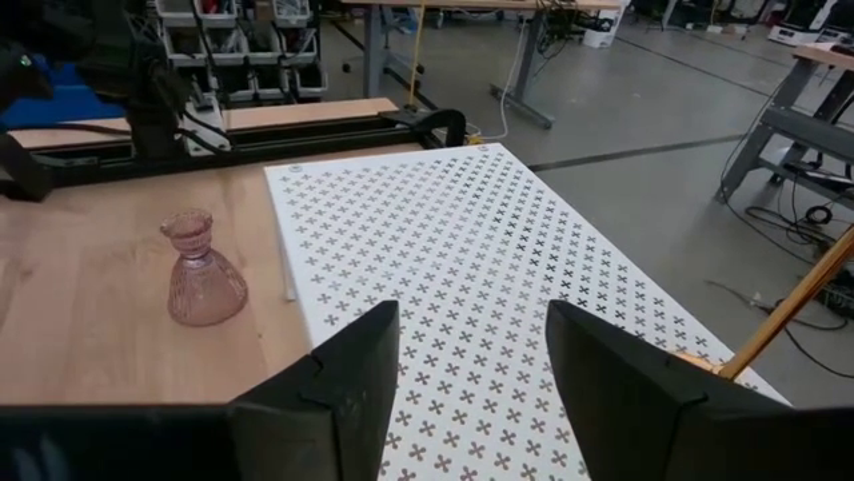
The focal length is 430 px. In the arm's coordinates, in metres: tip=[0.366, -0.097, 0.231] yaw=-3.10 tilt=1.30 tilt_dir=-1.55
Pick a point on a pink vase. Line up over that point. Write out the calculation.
Pink vase: pixel (208, 293)
Where the gripper would land: below the picture
Offset right in the picture ≈ -0.189 m
Offset up in the picture ≈ 0.198 m
Picture right, in the arm's axes = (cos(yaw), sin(yaw)) = (cos(-3.10), sin(-3.10)) = (-0.999, -0.042)
Picture up, in the arm's axes = (-sin(yaw), cos(yaw)) = (0.042, -0.999)
Move = offset right · picture right + offset up · picture up = -0.189 · (-0.999, -0.042) + 0.198 · (0.042, -0.999) = (0.197, -0.190) m
New position = tip + move = (0.366, -0.097) + (0.197, -0.190) = (0.563, -0.287) m
Length of the move = √(0.197² + (-0.190)²) = 0.274 m
Lined up to begin with (within 0.02 m)? 0.274 ≥ 0.02, so no
